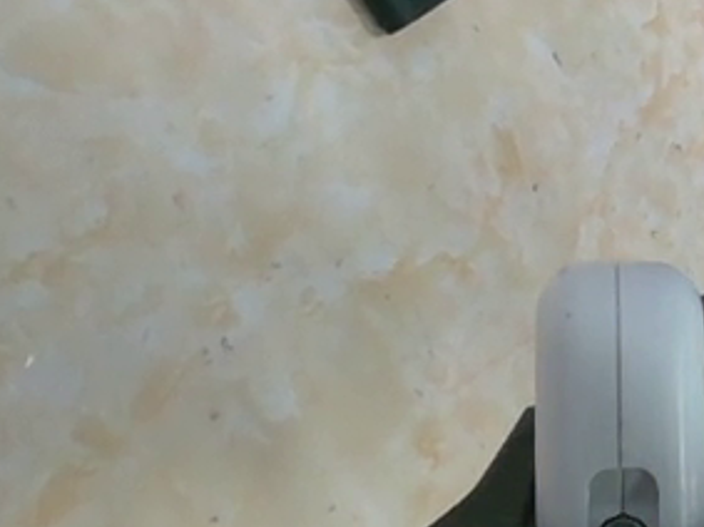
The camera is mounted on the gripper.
What depth does the camera see the spot at pixel (553, 523) at? In centimetres, please. Use a full sentence.
The distance between the camera and the spot at pixel (553, 523) comes out to 9.6 cm.
For this photo, is the spot at pixel (237, 130) or the spot at pixel (523, 277) closer to the camera? Use a full sentence.
Looking at the spot at pixel (237, 130) and the spot at pixel (523, 277), what sits nearer the lens is the spot at pixel (237, 130).
How far does the spot at pixel (312, 525) sit from the spot at pixel (237, 130)? In centimetres, please. Use a full sentence.
The spot at pixel (237, 130) and the spot at pixel (312, 525) are 11.1 cm apart.
Measure the spot at pixel (523, 277) to the spot at pixel (456, 3), straight line. In centimetres, please. Use a full sentence.
Going straight from the spot at pixel (523, 277) to the spot at pixel (456, 3) covers 10.1 cm.
Distance of the spot at pixel (406, 108) from the lens? In centimetres, please. Use a full sentence.
The camera sees the spot at pixel (406, 108) at a depth of 36.2 cm.
How far is the spot at pixel (553, 523) to the spot at pixel (8, 279)? In centimetres, please. Reply in plain English.
Straight-line distance, the spot at pixel (553, 523) to the spot at pixel (8, 279): 19.7 cm.
How far from the camera would you say the spot at pixel (456, 3) is? In centimetres, please. Use a full sentence.
The spot at pixel (456, 3) has a depth from the camera of 39.0 cm.
